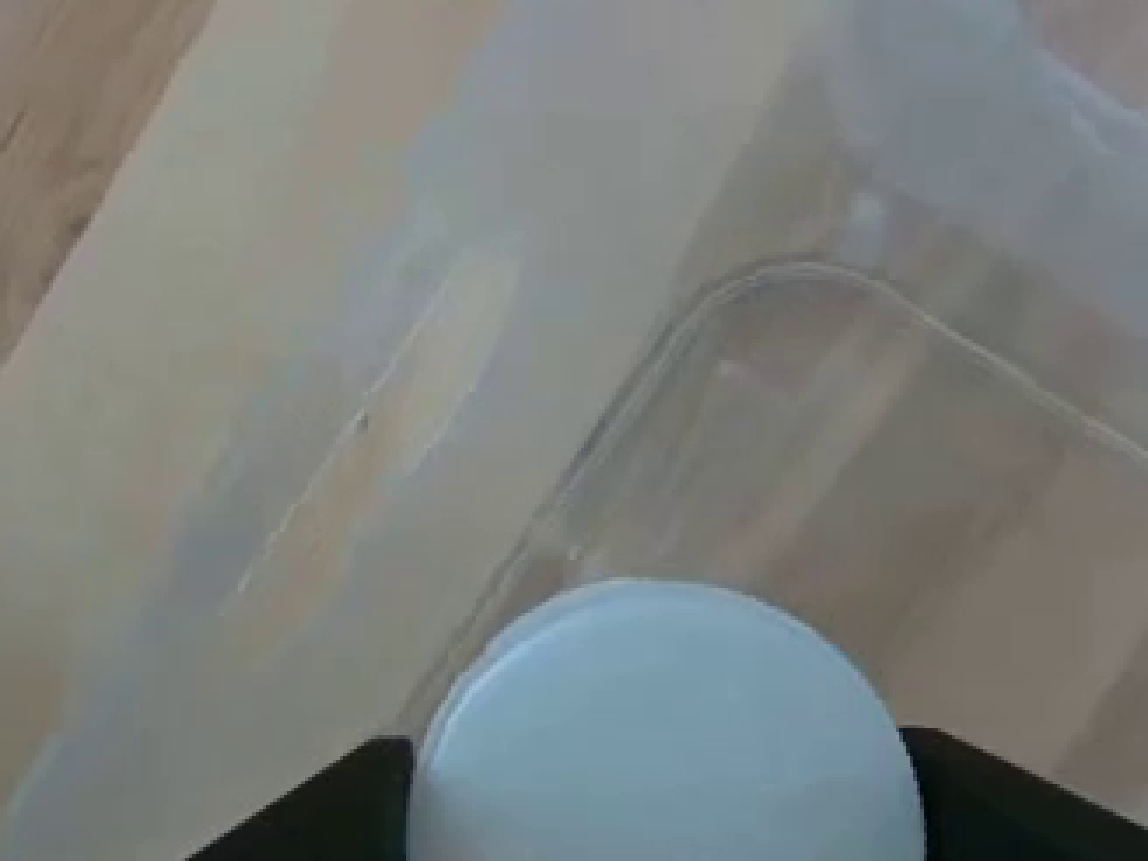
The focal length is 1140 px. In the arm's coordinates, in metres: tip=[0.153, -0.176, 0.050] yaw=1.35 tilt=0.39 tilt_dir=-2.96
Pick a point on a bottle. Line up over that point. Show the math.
Bottle: pixel (670, 834)
Going straight down, the gripper lands at: (646, 783)
Offset right in the picture ~ 0.004 m
Offset up in the picture ~ -0.002 m
Picture right, in the arm's axes = (cos(yaw), sin(yaw)) = (cos(1.35), sin(1.35)) = (0.219, 0.976)
Picture up, in the arm's axes = (-sin(yaw), cos(yaw)) = (-0.976, 0.219)
Move = offset right * picture right + offset up * picture up = 0.004 * (0.219, 0.976) + (-0.002) * (-0.976, 0.219) = (0.003, 0.003) m
Goal = tip + move = (0.153, -0.176) + (0.003, 0.003) = (0.156, -0.173) m
Length of the move = sqrt(0.003**2 + 0.003**2) = 0.004 m
Lined up to begin with (within 0.02 m)? 0.004 < 0.02, so yes
